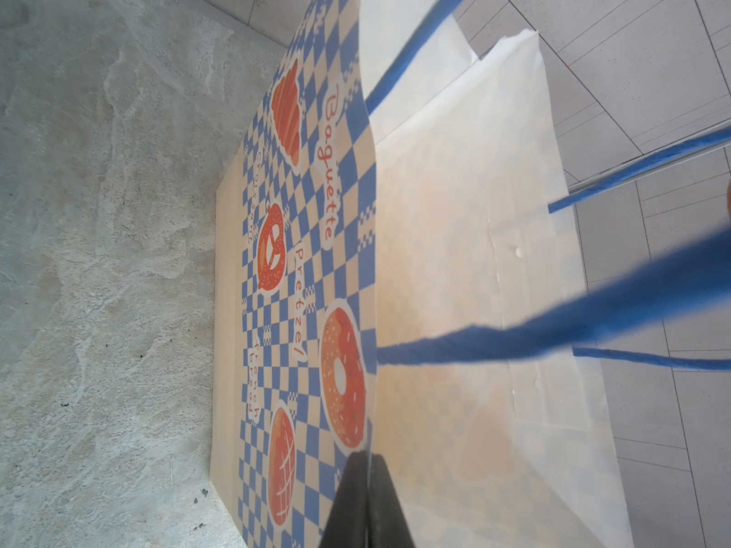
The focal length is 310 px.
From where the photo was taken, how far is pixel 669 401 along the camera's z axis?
637 mm

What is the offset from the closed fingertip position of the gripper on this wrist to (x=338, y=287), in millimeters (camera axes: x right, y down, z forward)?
(-9, -49, 12)

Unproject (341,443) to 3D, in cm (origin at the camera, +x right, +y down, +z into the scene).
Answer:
(-0.8, 5.0, 9.6)

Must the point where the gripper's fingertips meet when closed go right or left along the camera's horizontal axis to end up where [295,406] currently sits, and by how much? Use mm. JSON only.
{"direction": "left", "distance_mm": 29}

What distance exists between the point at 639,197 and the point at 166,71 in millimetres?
967

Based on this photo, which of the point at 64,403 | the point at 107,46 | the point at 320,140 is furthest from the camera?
the point at 107,46

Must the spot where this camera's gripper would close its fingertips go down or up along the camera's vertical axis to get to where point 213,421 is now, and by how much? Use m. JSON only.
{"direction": "down", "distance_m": 0.079}

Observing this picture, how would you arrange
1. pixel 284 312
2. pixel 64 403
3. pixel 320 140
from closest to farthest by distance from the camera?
pixel 320 140 → pixel 284 312 → pixel 64 403

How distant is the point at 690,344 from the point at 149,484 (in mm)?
930

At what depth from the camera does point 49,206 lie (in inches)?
10.08

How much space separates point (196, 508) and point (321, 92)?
0.33 m

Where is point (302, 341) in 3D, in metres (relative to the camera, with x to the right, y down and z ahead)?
(-0.026, 0.026, 0.125)

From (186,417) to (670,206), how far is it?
0.99m

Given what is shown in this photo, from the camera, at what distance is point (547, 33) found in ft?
1.52

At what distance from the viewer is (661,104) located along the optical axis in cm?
56.1

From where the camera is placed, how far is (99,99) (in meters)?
0.29

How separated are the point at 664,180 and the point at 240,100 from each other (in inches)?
35.74

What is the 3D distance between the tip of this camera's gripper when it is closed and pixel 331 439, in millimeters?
14

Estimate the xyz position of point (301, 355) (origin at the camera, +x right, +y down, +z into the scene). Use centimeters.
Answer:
(-2.6, 3.1, 12.5)

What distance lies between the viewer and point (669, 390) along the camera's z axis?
2.097 ft

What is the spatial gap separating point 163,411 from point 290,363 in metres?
0.22

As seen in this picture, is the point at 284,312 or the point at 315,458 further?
the point at 284,312

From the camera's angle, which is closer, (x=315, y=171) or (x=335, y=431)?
(x=335, y=431)

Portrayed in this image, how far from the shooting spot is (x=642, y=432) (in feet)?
2.18

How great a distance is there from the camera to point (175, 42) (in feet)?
1.12

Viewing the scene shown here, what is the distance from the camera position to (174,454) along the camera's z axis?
0.886 feet

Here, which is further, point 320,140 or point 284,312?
point 284,312
